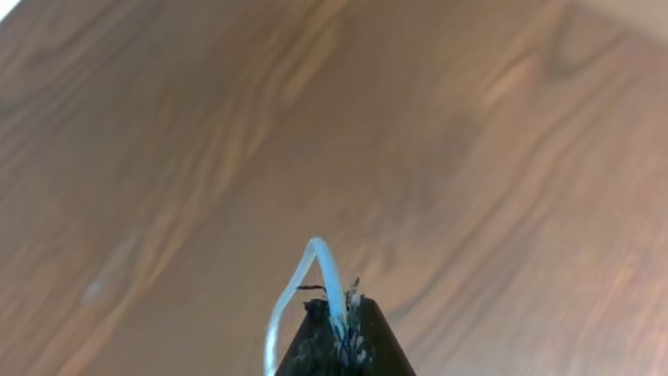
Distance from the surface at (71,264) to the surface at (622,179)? Approx. 54.6 cm.
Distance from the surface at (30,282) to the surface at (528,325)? Approx. 47.8 cm.
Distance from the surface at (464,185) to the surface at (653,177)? Approx. 18.1 cm.
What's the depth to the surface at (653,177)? Approx. 47.9 cm.
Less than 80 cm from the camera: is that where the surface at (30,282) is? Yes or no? Yes.
